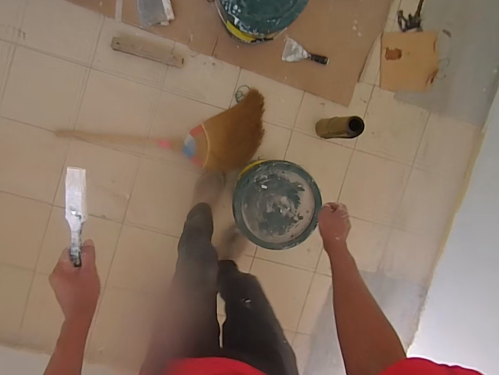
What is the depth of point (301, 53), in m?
1.383
